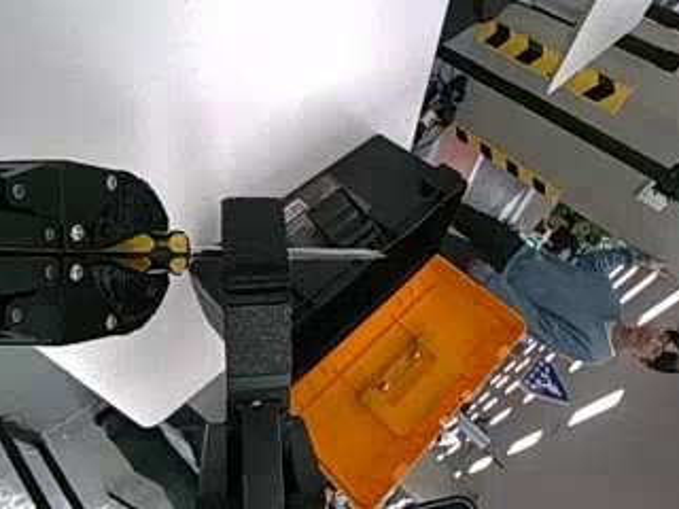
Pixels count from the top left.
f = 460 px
<question>How far is pixel (179,223) from where the picture was taken? Reply in plain English.</question>
<answer>Maybe 1.5 ft.</answer>
<question>Pick the farther one: pixel (24,196) or pixel (663,49). Reply in plain English.</question>
<answer>It would be pixel (663,49).</answer>
<question>Can you tell how far pixel (542,238) is from the camera? Reply in plain English.</question>
<answer>Roughly 27.9 ft from the viewpoint.</answer>
<question>Does pixel (49,437) lie farther from the camera than pixel (582,465)? (Y/N)</question>
<answer>N.</answer>
<question>how far is pixel (24,196) from pixel (663,49) in real life
Reply in plain English.</question>
<answer>About 7.9 ft, straight-line.</answer>
<question>For the log: distance between pixel (49,437) and pixel (582,465)? Reply in plain English.</question>
<answer>It comes to 18.3 ft.</answer>
